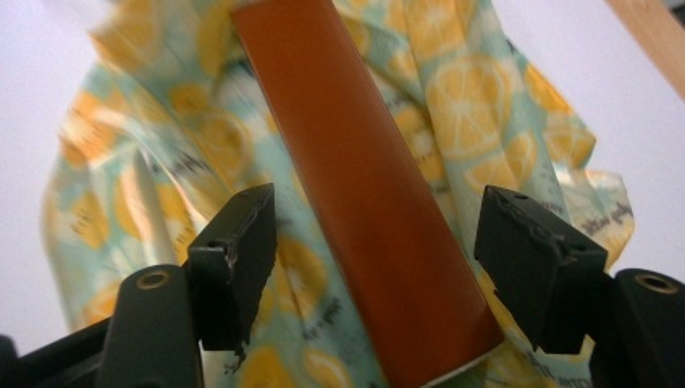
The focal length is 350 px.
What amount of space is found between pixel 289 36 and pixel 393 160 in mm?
77

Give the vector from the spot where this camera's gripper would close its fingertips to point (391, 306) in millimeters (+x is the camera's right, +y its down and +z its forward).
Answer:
(11, 37, 24)

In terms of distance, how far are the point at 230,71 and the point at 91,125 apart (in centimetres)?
8.1

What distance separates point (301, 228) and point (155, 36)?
0.113 m

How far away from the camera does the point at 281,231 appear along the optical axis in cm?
19.3

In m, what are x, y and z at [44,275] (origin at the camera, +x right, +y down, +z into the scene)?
(-0.150, 0.041, 0.175)

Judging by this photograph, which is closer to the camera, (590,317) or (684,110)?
(590,317)

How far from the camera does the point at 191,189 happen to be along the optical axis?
11.8 cm

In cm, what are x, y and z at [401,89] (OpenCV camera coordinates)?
(3.6, -6.3, 21.4)

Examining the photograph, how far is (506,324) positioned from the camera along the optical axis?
0.135 metres

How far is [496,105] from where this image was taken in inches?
6.07

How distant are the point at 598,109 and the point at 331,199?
224 millimetres

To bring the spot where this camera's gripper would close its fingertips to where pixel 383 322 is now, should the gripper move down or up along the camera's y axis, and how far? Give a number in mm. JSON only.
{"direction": "down", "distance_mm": 42}

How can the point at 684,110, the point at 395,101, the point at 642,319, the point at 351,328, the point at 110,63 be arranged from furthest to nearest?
the point at 684,110 > the point at 395,101 > the point at 351,328 > the point at 110,63 > the point at 642,319

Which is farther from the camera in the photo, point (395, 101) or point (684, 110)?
point (684, 110)

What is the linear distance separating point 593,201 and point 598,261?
0.105m

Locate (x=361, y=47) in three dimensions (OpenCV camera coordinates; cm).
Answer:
(1.1, -8.6, 20.6)

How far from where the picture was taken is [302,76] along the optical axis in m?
0.160

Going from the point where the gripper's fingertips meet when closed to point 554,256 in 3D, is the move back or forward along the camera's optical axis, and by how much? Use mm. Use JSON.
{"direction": "back", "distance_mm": 46}

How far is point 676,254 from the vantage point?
226mm

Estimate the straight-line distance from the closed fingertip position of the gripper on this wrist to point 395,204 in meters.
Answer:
0.037

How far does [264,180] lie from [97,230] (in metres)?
0.087

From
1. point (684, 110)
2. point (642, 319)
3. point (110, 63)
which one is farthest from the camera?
point (684, 110)

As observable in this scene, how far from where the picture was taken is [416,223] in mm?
145

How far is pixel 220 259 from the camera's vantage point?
0.218 feet

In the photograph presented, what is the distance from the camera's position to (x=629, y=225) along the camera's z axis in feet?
0.486

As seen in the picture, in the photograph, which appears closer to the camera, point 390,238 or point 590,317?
point 590,317
